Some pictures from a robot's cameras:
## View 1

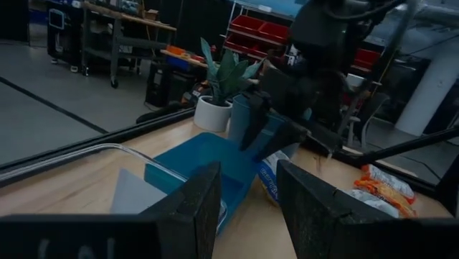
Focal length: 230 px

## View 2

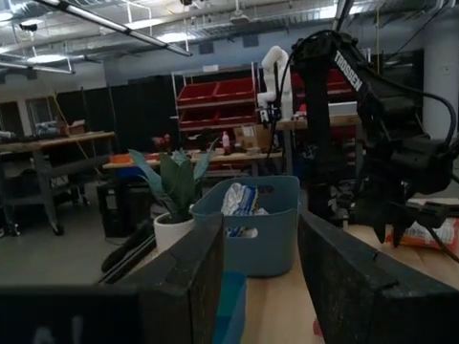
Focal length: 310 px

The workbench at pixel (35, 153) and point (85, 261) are five feet apart.
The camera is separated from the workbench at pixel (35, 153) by twelve feet.
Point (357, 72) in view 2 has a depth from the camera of two feet.
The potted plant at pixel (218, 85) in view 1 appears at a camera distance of two feet.
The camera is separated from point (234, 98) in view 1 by two feet.
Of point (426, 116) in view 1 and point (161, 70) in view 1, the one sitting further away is point (426, 116) in view 1.
